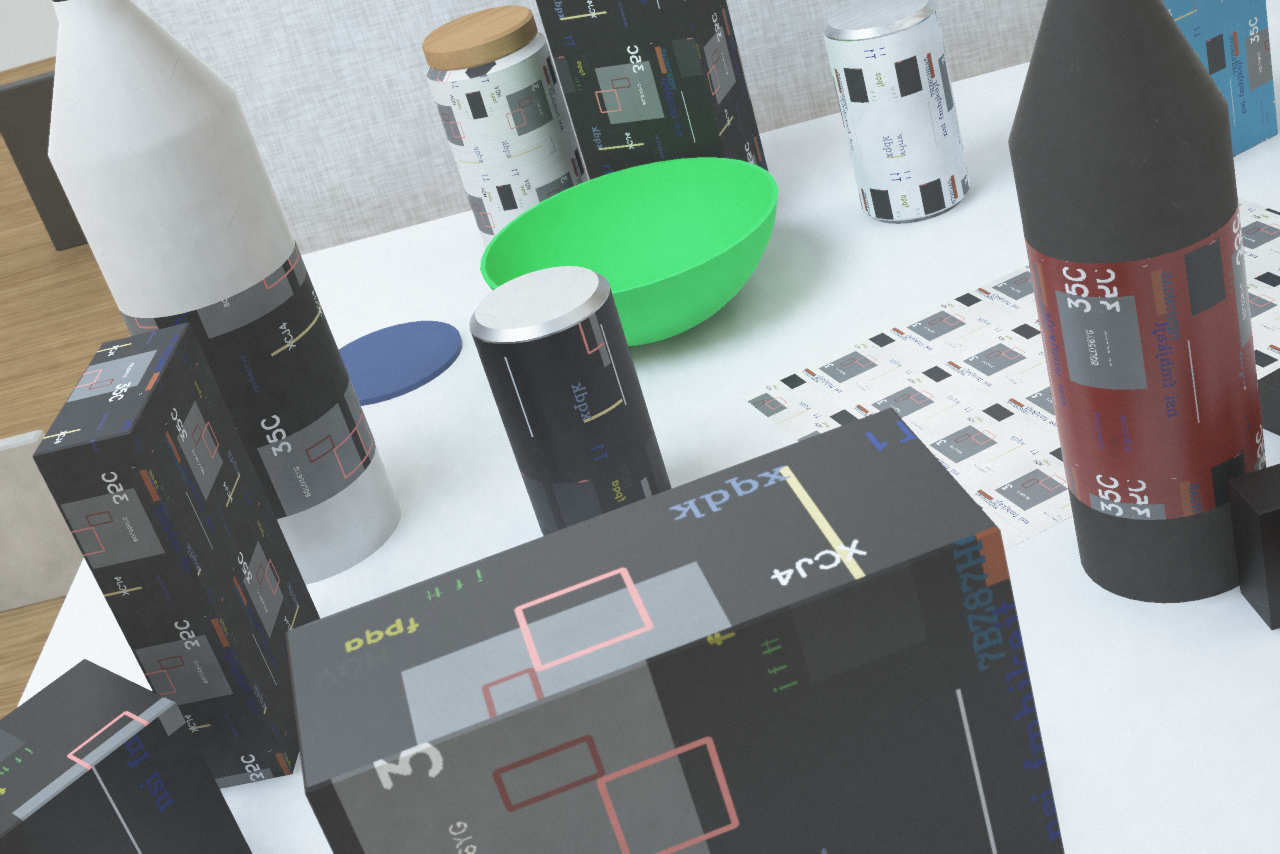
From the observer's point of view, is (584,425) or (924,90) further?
(924,90)

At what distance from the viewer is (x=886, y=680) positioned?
39.0cm

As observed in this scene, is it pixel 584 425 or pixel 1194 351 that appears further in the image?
pixel 584 425

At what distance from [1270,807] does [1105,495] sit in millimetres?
137

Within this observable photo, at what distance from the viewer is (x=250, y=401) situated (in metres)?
0.81

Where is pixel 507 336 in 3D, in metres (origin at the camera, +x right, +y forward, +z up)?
(-0.058, 0.762, 0.040)

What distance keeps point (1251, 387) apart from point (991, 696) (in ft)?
0.98

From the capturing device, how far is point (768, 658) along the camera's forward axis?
37.9 cm

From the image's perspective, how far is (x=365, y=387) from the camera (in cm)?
103.2

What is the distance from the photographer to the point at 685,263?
3.468ft

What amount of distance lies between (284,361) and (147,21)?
16.3cm

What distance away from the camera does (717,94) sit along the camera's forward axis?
41.34 inches

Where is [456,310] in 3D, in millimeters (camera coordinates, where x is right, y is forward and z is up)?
(-116, 1104, 74)

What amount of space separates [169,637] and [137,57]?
0.25 metres

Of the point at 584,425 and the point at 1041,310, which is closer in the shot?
the point at 1041,310

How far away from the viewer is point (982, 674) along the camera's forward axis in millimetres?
396

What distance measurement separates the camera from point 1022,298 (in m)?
0.92
